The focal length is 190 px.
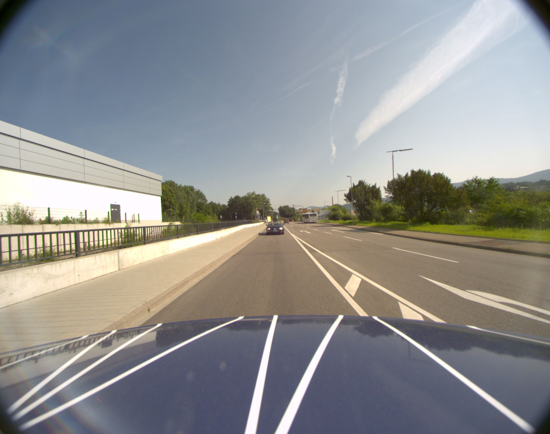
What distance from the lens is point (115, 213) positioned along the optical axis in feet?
67.9

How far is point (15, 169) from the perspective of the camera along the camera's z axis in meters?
13.0

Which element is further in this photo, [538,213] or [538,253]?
[538,213]

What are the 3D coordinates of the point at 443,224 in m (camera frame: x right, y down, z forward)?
(14.65, 0.47, 16.92)

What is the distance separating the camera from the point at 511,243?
8990mm

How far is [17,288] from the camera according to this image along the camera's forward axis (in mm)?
3703

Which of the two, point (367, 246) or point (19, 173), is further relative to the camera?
point (19, 173)

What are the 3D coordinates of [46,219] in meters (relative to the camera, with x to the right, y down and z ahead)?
(-17.50, 0.00, 14.70)

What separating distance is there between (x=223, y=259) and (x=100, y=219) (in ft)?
61.7

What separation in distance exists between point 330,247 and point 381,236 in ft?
25.0

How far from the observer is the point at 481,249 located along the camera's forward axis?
332 inches

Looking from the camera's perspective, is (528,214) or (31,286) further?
(528,214)

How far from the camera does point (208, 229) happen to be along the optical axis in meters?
13.8

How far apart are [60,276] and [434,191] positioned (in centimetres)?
2335

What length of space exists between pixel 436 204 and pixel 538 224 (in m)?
8.80

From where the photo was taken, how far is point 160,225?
27.9m

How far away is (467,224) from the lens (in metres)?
15.8

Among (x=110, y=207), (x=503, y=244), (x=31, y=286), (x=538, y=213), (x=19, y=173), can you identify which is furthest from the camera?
(x=110, y=207)

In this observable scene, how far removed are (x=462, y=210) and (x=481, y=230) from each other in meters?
5.44

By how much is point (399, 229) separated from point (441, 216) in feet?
11.6

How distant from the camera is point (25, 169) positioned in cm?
1355

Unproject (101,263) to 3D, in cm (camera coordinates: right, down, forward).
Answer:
(-492, 126, 545)

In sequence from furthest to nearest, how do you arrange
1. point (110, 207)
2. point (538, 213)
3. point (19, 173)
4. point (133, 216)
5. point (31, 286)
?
1. point (133, 216)
2. point (110, 207)
3. point (19, 173)
4. point (538, 213)
5. point (31, 286)
